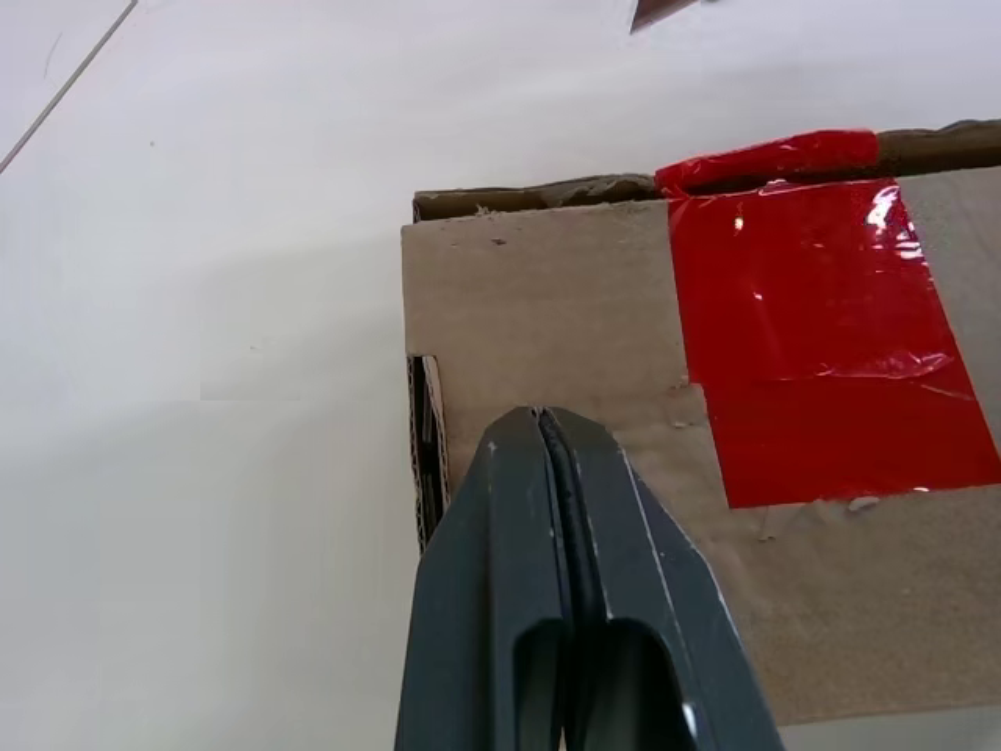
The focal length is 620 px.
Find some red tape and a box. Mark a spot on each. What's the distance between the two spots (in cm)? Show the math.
Red tape: at (825, 360), depth ~ 10.6 cm
Box: at (585, 296), depth ~ 11.3 cm
Gap in the image plane ~ 4.3 cm
Depth gap = 11.3 - 10.6 = 0.7 cm
Straight-line distance = sqrt(gap in the image plane**2 + depth gap**2) = sqrt(4.3**2 + 0.7**2) = 4.4 cm
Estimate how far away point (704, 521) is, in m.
0.10
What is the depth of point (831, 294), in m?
0.11
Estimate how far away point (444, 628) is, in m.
0.06
